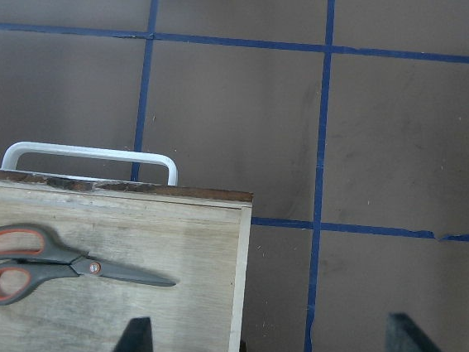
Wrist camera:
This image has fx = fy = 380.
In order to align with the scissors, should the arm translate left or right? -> From what I can see, left.
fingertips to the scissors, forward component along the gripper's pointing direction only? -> Roughly 21.2 centimeters.
